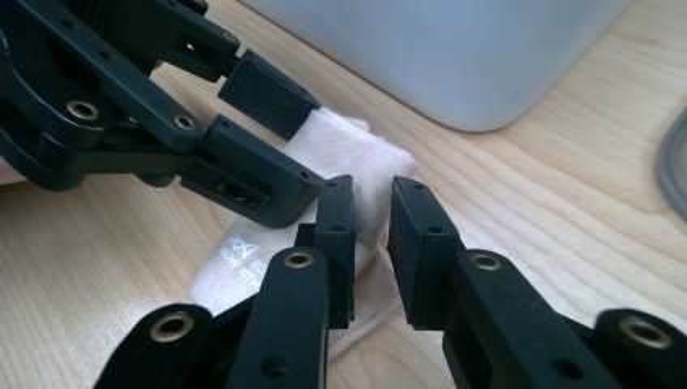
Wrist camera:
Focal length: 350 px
the spot at column 303, row 149 vs the spot at column 606, row 156 nearer ... the spot at column 303, row 149
the spot at column 486, row 104 depth (from camera) ... 14.3 centimeters
est. distance the spot at column 115, row 55 to the spot at column 606, row 156 ... 18.6 centimeters
the spot at column 226, row 42 z-depth ... 13.3 centimeters
